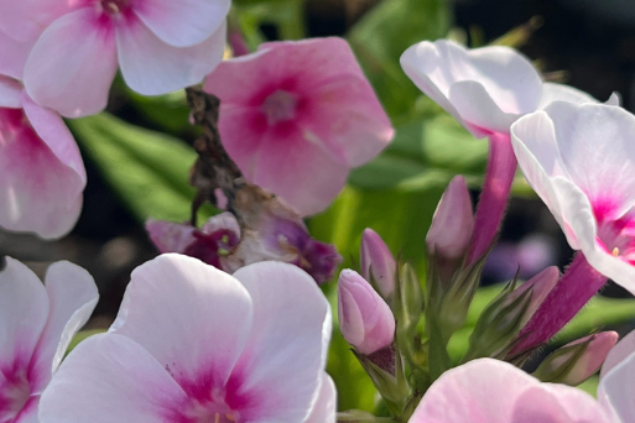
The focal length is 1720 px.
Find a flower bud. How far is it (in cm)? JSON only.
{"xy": [363, 314], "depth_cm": 15.4}
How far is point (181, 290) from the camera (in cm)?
14.7
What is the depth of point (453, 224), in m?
0.165
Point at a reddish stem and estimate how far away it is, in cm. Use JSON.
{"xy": [492, 196], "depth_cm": 17.0}
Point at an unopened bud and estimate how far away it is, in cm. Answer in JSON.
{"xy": [451, 224], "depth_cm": 16.5}
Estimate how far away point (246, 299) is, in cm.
14.6
